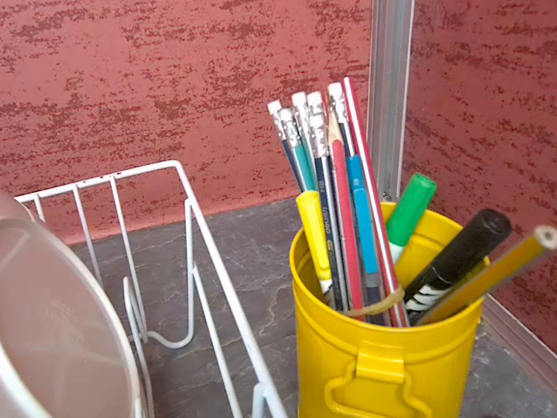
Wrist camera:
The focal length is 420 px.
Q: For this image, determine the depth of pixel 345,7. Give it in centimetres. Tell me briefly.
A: Roughly 45.7 cm from the viewpoint.
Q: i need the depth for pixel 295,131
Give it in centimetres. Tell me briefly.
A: Roughly 21.1 cm from the viewpoint.
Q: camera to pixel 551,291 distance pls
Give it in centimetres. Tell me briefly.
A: 34.8 cm or so.
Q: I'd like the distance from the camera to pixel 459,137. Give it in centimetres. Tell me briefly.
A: 41.8 cm, roughly.
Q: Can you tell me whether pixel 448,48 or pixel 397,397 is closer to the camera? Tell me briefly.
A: It's pixel 397,397.
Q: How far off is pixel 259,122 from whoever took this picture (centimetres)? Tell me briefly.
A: Depth: 48.0 cm.
